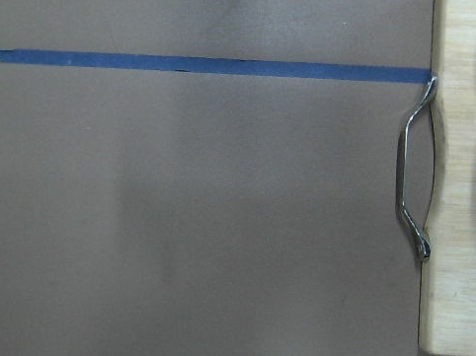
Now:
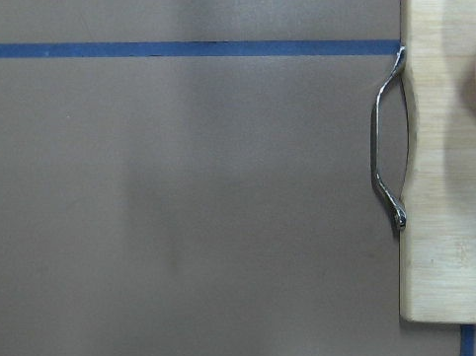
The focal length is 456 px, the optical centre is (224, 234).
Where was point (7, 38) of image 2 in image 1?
[28, 44]
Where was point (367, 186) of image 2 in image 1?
[391, 214]
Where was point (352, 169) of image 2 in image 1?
[376, 196]
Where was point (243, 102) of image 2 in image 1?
[269, 122]
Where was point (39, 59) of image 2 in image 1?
[61, 67]
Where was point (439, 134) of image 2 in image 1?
[468, 167]
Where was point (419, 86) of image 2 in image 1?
[449, 117]
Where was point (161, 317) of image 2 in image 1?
[175, 338]
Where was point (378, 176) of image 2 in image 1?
[403, 204]
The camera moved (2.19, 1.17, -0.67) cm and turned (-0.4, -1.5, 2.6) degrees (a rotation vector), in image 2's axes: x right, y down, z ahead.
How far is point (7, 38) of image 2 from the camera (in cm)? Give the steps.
In image 1: (28, 44)
Lens distortion: small
Corrected for the turn = (28, 44) rotated by (0.4, 1.5, -2.6) degrees = (33, 51)
Parallax in x = 33 - 7 = 26 px
Pixels from centre = 33 - 224 = -191 px
Depth = (focal length * move right - pixels from centre * move ahead) / parallax = (456 * 2.19 - (-191) * (-0.67)) / 26 = (998.64 - 127.97) / 26 = 870.67 / 26 = 33.5 cm
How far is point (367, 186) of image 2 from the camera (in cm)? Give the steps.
In image 1: (391, 214)
Lens distortion: small
Corrected for the turn = (391, 214) rotated by (0.4, 1.5, -2.6) degrees = (404, 203)
Parallax in x = 404 - 367 = 37 px
Pixels from centre = 404 - 224 = 180 px
Depth = (focal length * move right - pixels from centre * move ahead) / parallax = (456 * 2.19 - 180 * (-0.67)) / 37 = (998.64 - (-120.6)) / 37 = 1119.24 / 37 = 30.2 cm
